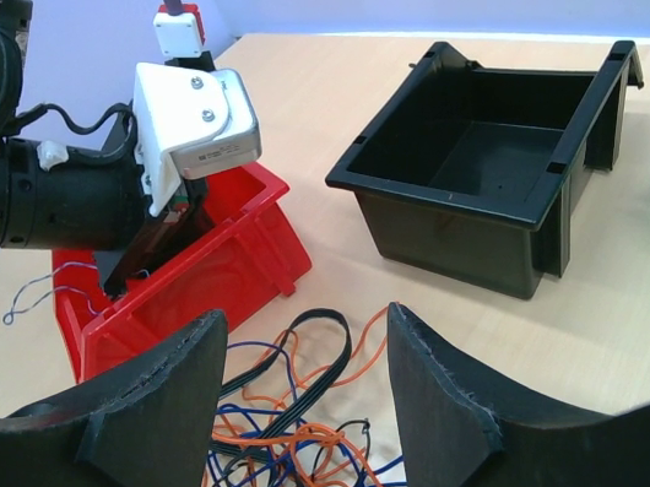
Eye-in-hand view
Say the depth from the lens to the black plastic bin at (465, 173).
13.6 inches
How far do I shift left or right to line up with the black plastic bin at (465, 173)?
right 4.3 inches
